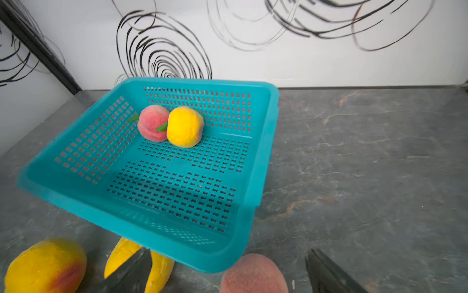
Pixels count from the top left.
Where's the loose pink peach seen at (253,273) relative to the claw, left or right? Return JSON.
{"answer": "right"}
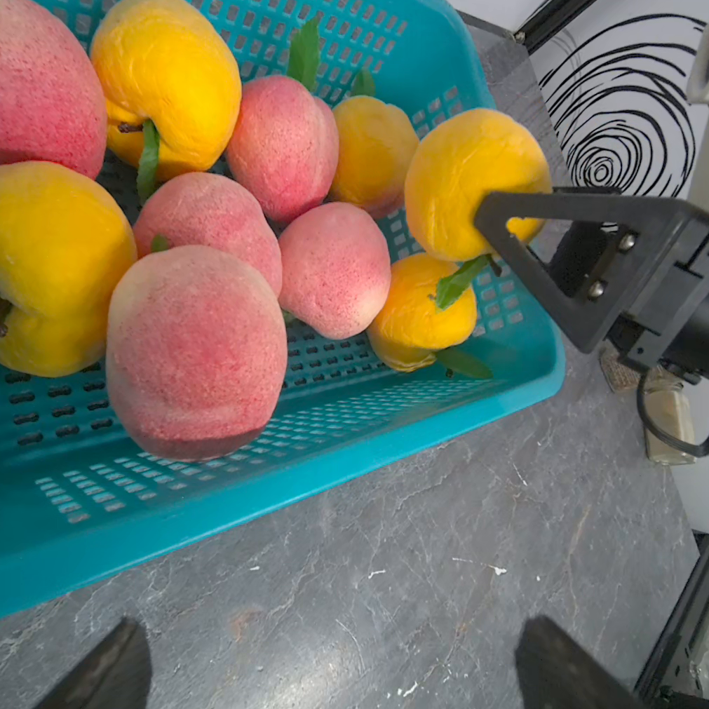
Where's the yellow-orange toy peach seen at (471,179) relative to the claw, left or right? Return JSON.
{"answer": "right"}
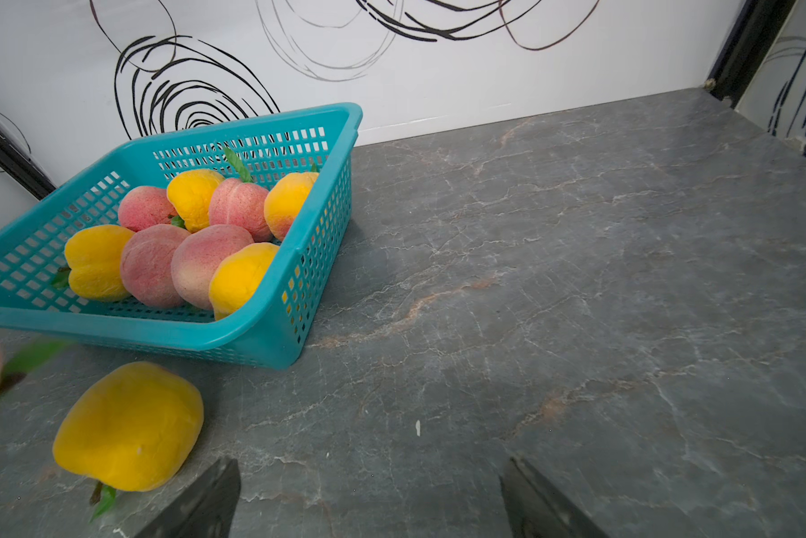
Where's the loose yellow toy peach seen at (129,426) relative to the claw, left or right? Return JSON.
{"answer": "left"}
